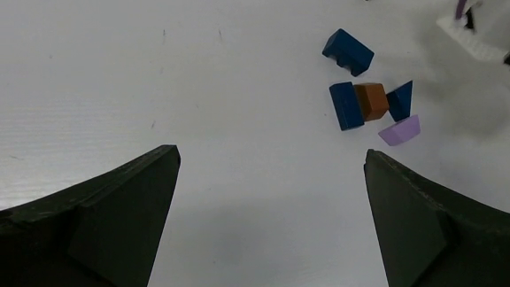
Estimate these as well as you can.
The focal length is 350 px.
Prompt: If the brown-orange block at pixel (370, 95) were slid straight up to the top edge of the photo, would it still be in the right half?
Response: yes

Prompt: Could the gripper sweep through the whole left half of the photo and hit the brown-orange block at pixel (370, 95)?
Response: no

